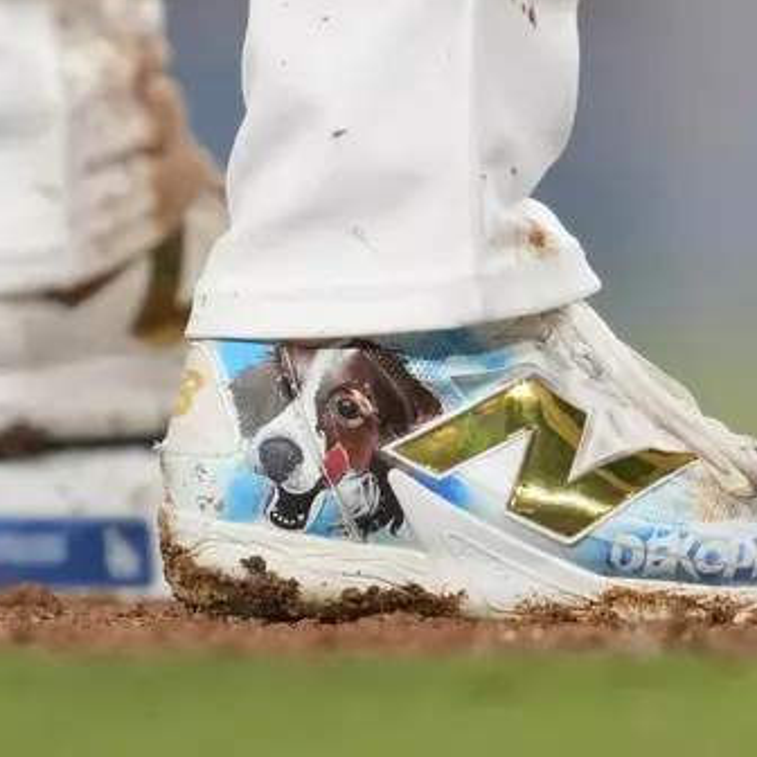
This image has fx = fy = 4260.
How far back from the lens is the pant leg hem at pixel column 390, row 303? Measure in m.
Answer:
1.48
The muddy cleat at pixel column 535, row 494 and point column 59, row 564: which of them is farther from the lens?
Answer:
point column 59, row 564
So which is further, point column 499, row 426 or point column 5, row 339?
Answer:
point column 5, row 339
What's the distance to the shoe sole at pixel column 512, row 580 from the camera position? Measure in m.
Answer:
1.49
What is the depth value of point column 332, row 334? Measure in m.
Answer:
1.48
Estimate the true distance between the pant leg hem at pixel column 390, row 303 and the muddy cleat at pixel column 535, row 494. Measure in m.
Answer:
0.09
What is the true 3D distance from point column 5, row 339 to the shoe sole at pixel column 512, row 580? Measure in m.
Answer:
0.44
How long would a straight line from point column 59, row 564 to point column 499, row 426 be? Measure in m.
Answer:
0.44
